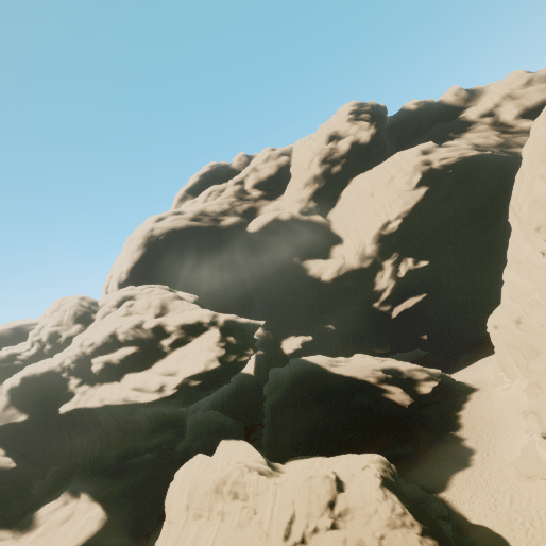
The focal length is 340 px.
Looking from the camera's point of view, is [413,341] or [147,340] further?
[413,341]

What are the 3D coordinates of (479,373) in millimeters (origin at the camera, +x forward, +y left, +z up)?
(44654, -26505, -13120)

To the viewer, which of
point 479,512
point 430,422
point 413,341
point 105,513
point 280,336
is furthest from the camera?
point 280,336

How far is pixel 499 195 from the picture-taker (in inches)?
2596

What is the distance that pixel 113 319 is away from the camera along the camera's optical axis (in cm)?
4148

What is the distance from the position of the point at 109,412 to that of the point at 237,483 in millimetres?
20048

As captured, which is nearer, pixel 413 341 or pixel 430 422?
pixel 430 422

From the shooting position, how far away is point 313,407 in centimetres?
3670

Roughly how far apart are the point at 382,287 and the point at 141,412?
50.8 meters

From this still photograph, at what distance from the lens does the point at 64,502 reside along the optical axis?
93.3ft

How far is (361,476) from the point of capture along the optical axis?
18.4 meters

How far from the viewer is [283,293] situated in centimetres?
7600

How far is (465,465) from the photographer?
2555 centimetres

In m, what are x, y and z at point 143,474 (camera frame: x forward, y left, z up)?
(33.10, 13.23, -20.66)

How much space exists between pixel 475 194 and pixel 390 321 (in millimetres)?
28857

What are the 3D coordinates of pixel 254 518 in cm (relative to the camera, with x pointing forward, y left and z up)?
(1654, 96, -1247)

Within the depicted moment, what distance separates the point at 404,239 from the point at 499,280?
17.6 m

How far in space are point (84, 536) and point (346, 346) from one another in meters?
49.2

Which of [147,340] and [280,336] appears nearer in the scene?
[147,340]

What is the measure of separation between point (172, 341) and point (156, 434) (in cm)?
962

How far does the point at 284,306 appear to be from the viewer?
72.7 m

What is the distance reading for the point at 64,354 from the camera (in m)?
38.4

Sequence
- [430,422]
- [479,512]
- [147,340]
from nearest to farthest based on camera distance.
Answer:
[479,512], [430,422], [147,340]
